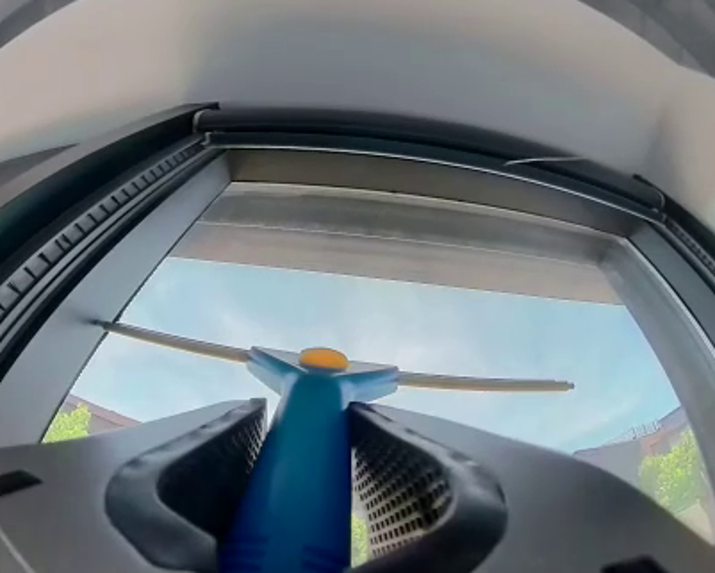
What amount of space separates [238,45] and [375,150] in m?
0.287

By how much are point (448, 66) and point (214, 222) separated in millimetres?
436

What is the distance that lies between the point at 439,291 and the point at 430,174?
16.8cm

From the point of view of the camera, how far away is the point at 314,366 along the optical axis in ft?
0.401

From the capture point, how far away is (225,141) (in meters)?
0.276

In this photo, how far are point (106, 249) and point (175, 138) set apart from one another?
18.8cm

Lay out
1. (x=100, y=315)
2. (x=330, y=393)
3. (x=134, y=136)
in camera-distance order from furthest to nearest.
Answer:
(x=134, y=136) → (x=100, y=315) → (x=330, y=393)

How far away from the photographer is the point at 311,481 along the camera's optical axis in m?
0.079

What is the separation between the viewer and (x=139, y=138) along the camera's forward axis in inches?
7.74

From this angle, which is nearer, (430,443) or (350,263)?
(430,443)

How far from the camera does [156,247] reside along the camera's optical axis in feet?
0.662

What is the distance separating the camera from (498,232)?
0.437 metres

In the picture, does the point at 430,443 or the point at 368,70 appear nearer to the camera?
the point at 430,443

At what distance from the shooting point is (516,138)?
414mm

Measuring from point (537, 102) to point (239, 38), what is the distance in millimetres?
490

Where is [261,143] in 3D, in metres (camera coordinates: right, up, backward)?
(-0.110, 0.170, -0.279)

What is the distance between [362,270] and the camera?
39.9 cm

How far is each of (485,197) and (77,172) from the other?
0.495 meters

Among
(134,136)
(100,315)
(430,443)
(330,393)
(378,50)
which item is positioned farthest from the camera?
(378,50)

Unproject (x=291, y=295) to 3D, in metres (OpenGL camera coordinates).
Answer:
(-0.090, -0.013, -0.360)

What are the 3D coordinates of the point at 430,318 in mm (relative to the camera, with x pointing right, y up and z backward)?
(100, -44, -368)

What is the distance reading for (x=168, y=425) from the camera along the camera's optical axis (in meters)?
0.066

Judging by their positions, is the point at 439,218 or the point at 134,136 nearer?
the point at 134,136
